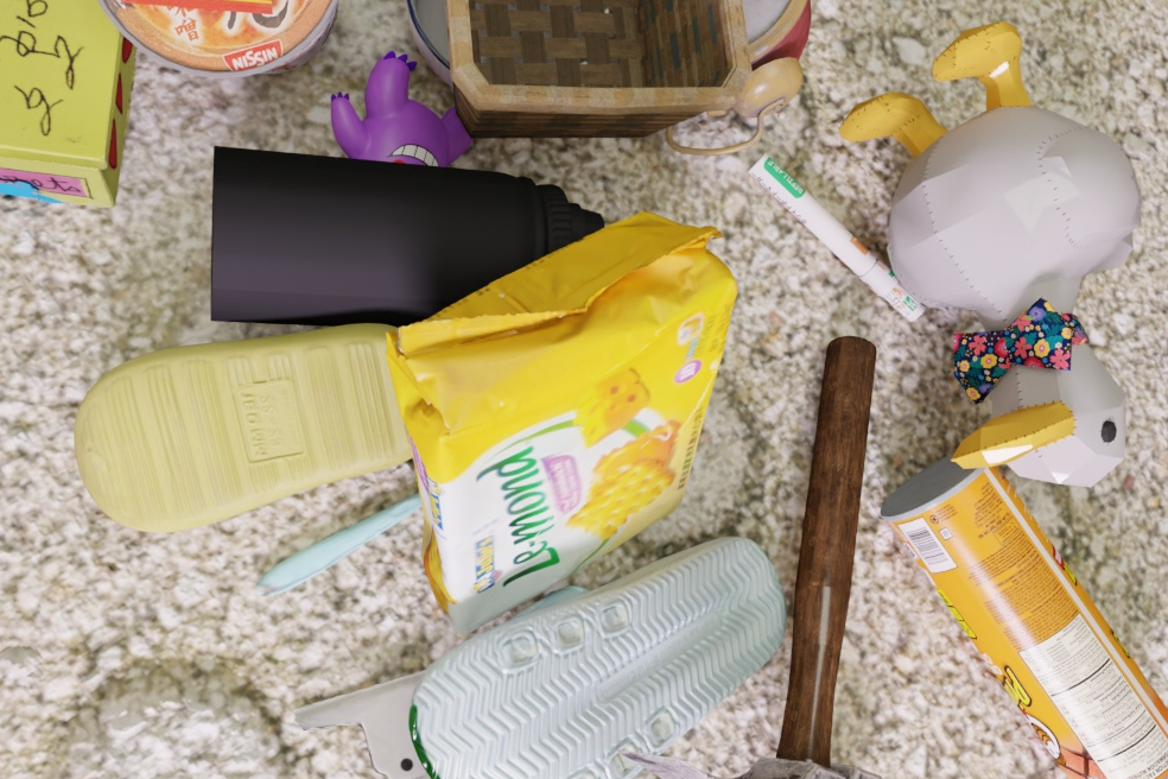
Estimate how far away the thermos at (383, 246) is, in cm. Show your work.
Edges: (212, 204), (603, 227)
True size across the line of sight ~ 20.5 cm
Size in pixels = sqrt((603 - 212)**2 + (227 - 204)**2) = 392 px
Focal length ~ 1090 px
Distance from the camera = focal length * true size / size in pixels = 1090 * 20.5 / 392 = 57.0 cm
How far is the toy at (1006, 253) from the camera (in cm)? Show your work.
Edges: (933, 68), (1124, 456)
True size across the line of sight ~ 26.2 cm
Size in pixels = sqrt((1124 - 933)**2 + (456 - 68)**2) = 432 px
Distance from the camera = focal length * true size / size in pixels = 1090 * 26.2 / 432 = 66.1 cm
